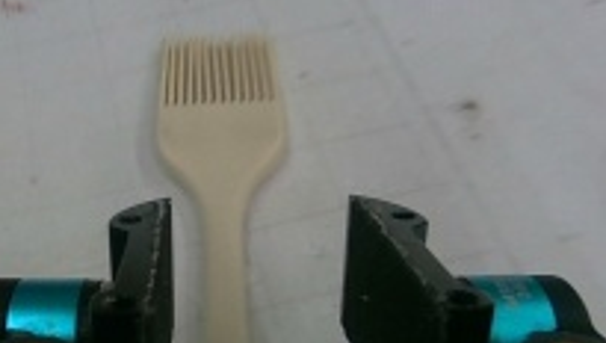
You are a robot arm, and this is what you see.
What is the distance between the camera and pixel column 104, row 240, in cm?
14.5 cm

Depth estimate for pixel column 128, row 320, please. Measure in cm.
6.8 cm

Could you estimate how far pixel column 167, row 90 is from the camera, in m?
0.172 m

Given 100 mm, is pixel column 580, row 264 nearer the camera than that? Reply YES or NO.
NO

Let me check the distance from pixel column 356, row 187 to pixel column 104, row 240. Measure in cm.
6.1 cm

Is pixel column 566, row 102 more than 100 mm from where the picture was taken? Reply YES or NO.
YES

